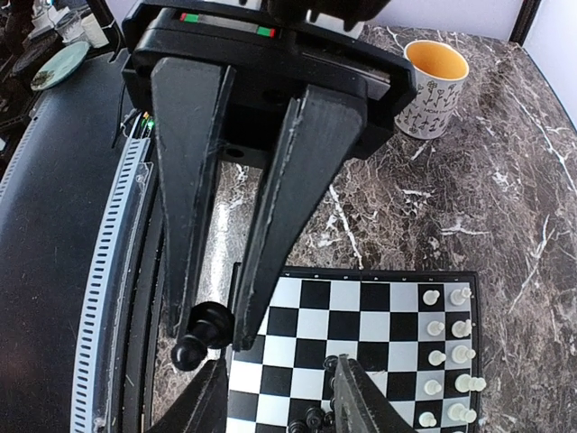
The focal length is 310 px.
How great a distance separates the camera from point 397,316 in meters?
0.296

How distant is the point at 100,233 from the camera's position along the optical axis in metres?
0.398

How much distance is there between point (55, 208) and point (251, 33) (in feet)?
1.686

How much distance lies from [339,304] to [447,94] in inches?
10.98

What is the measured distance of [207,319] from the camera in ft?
0.275

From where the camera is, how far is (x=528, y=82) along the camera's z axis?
1.467ft

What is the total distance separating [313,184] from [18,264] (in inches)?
22.00

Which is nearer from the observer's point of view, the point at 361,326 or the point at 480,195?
the point at 361,326

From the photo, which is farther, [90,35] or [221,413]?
[90,35]

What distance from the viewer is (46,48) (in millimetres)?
1009

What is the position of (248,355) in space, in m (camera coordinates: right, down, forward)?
(-0.033, 0.143, 0.296)

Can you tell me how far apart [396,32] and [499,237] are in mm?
461

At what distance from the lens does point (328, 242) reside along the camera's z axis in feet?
1.175

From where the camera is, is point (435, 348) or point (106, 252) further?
point (106, 252)

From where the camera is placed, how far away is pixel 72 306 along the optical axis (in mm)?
353

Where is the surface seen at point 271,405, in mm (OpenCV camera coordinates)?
(-8, 188, 271)

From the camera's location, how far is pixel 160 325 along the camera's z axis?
33.5 cm
